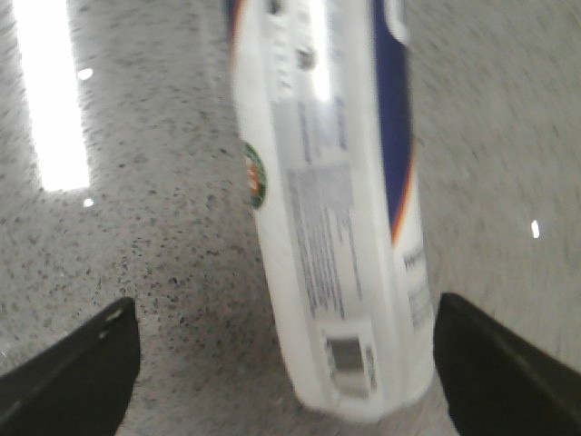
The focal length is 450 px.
Question: Could you tell me how far apart the point at <260, 60> and the point at <20, 117> really are? Spell it out.
Answer: Fourteen centimetres

Question: The point at <92, 321> closer than the point at <289, 319>? Reply YES or NO.
Answer: YES

Question: Quick one: depth of the point at <580, 151>? Spell it out.
Answer: Twenty-nine centimetres

Question: please estimate depth for the point at <203, 205>
Spell it out.
Answer: Twenty-three centimetres

